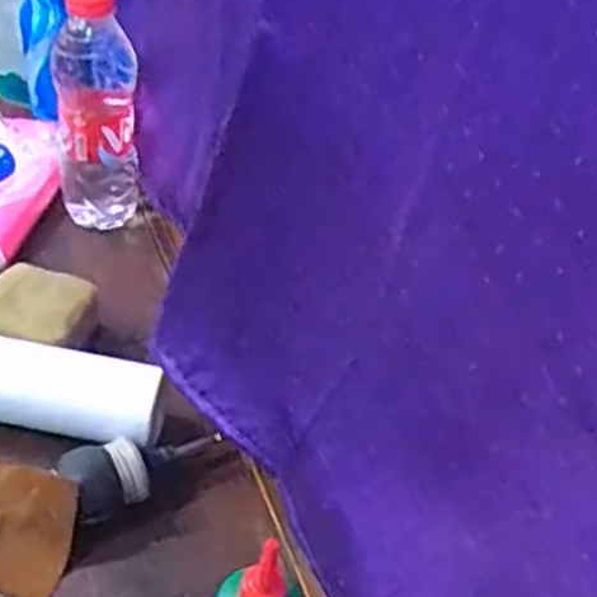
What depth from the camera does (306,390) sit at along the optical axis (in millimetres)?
452

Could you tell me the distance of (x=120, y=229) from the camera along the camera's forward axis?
0.709 metres

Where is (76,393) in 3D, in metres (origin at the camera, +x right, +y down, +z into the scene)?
(-0.131, 0.056, 0.542)

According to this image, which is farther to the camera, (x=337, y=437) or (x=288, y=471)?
(x=288, y=471)

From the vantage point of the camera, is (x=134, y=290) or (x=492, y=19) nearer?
(x=492, y=19)

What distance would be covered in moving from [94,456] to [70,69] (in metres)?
0.289

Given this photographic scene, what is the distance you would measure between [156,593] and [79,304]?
19.9 centimetres

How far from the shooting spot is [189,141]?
1.895ft

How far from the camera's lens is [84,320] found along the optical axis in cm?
60.2

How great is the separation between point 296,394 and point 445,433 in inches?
4.43

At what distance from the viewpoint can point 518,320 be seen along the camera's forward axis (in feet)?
0.996

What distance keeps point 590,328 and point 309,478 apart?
217 mm

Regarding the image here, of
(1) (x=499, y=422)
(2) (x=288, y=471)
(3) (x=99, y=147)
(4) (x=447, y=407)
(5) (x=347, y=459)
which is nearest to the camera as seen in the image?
(1) (x=499, y=422)

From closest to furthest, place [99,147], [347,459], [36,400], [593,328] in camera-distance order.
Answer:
[593,328]
[347,459]
[36,400]
[99,147]

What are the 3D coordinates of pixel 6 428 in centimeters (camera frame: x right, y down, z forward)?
(-17.5, 7.8, 54.8)

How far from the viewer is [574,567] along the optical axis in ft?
0.965

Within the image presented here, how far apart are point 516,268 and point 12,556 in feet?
1.063

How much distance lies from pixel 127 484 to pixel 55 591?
68 millimetres

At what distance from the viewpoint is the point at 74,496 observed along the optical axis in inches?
19.16

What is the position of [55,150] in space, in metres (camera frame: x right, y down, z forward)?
(-0.192, -0.117, 0.732)

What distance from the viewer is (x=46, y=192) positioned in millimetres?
697

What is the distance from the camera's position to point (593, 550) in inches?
11.18
